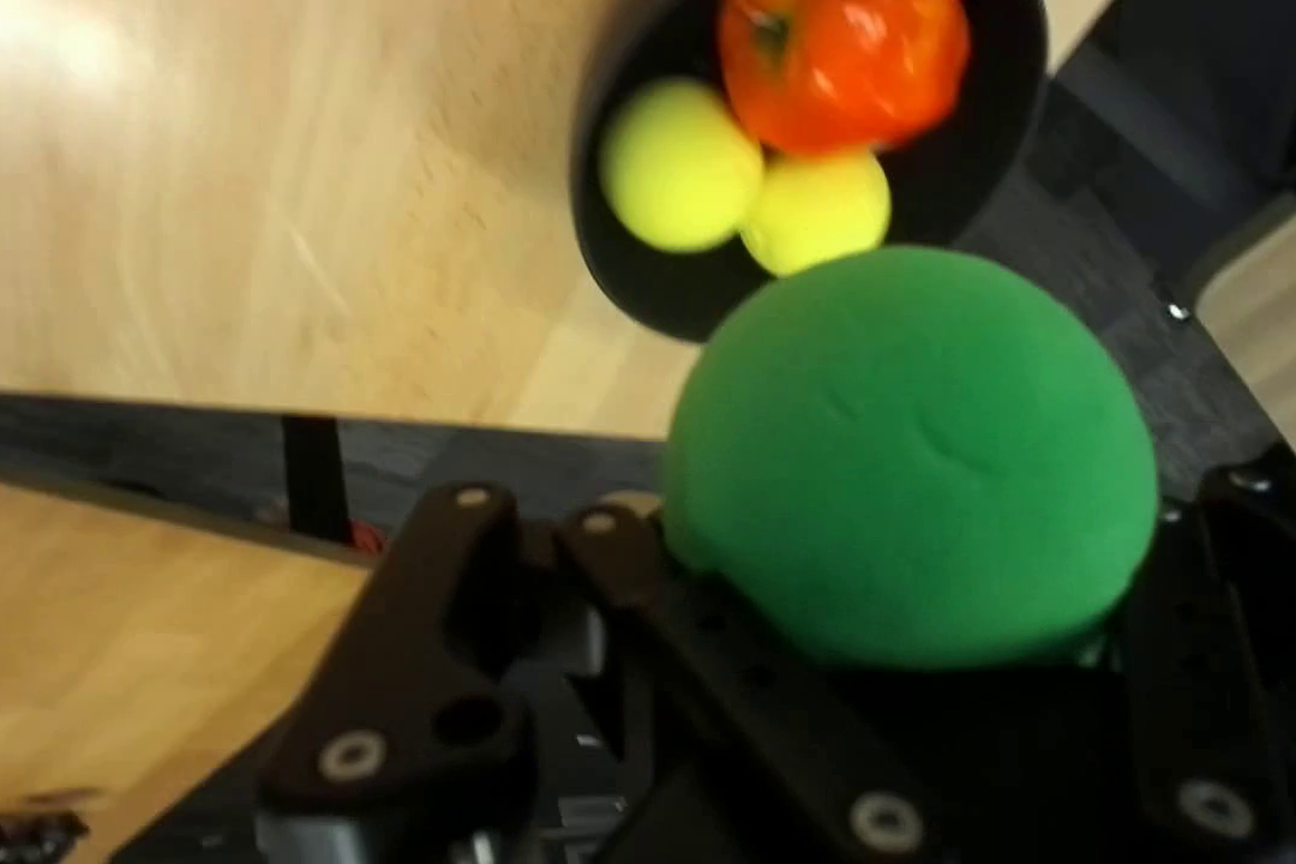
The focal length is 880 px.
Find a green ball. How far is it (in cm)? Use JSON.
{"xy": [909, 481], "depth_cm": 10.3}
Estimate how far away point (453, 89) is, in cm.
30.5
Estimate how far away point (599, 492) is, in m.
2.025
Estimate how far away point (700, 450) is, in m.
0.115
